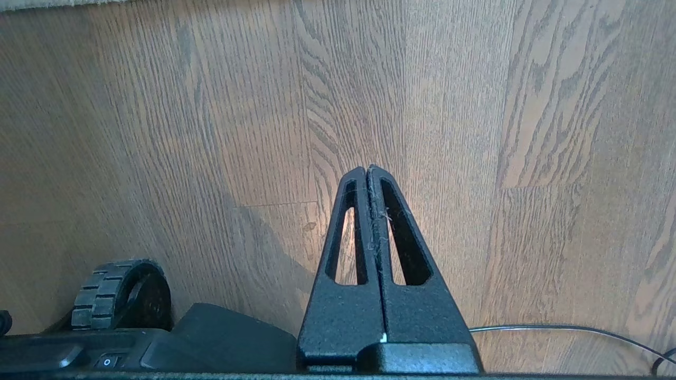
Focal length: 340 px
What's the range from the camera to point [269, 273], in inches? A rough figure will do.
roughly 21 inches
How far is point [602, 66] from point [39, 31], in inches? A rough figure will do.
roughly 27 inches
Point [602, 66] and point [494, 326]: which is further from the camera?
point [494, 326]
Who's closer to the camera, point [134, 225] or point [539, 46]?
point [539, 46]
